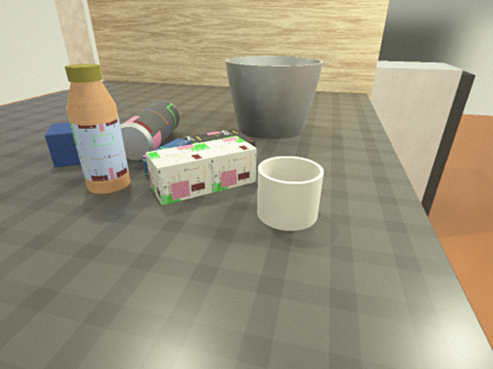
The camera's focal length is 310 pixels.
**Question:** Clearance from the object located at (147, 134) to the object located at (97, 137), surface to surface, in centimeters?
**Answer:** 3.7

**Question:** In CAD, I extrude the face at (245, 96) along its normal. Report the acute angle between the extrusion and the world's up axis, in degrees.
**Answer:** 79

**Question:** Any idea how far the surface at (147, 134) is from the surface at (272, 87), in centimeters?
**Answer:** 18.3

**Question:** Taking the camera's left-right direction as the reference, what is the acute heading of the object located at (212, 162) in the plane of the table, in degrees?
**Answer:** 29

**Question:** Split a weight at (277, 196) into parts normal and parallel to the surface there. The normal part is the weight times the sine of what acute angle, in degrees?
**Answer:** 0

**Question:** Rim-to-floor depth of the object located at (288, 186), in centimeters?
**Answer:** 4.3

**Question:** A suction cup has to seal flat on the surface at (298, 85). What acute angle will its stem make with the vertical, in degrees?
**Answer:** 81

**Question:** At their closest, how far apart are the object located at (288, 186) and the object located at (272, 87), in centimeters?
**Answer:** 17.2

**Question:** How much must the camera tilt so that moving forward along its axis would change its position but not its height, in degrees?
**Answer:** 28

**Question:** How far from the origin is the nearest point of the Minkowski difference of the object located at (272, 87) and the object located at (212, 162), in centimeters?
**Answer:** 10.8

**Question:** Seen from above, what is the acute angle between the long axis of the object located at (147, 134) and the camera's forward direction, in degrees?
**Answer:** 4

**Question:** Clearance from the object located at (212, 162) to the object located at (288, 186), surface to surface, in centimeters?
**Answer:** 4.2

